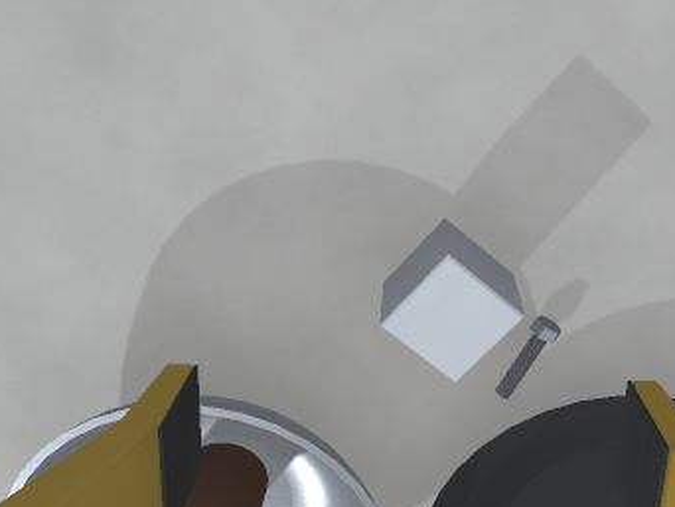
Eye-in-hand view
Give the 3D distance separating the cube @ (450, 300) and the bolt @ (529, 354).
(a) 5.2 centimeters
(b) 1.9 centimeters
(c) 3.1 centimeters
a

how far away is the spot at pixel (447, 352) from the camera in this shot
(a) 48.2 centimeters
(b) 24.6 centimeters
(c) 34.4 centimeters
b

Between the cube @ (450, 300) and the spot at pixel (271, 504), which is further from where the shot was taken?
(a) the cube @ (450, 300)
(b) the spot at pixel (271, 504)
b

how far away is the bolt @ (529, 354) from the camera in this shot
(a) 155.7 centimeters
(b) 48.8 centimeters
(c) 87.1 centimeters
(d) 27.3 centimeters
d

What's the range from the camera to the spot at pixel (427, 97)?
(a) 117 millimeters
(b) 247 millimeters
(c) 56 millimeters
b

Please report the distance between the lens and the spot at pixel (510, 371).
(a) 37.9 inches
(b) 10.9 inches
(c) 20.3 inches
b

